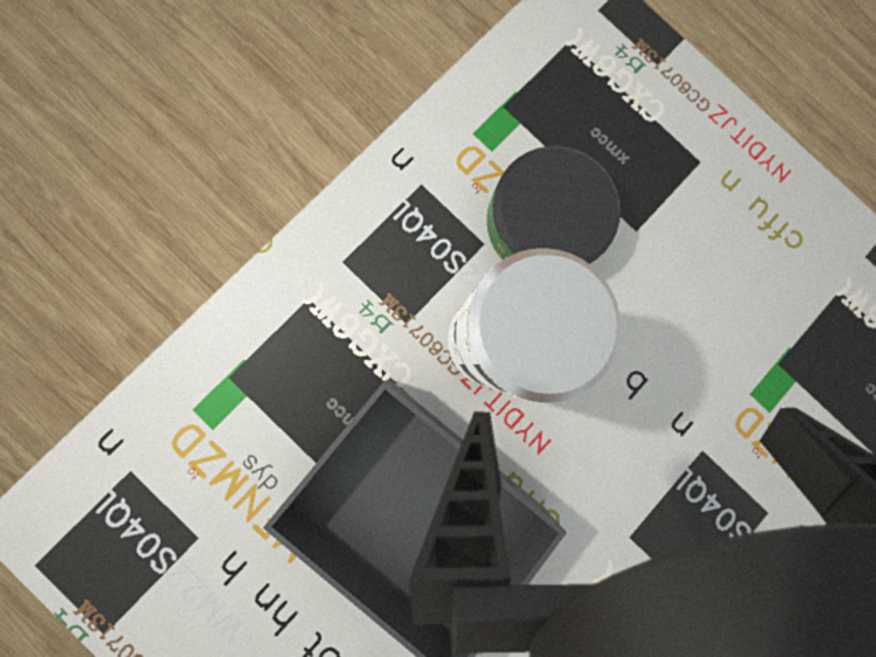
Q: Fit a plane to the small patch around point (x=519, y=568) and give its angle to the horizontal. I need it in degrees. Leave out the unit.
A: 90
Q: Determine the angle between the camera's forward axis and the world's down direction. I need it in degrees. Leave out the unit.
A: 6
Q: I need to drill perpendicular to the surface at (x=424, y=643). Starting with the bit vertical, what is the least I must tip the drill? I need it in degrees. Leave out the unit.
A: 90
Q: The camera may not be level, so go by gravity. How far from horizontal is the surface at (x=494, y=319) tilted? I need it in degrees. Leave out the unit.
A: 0
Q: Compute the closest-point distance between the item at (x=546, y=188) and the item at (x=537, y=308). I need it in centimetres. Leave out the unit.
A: 1.8
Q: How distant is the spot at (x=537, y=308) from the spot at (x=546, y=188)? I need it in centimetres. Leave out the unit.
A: 13.0
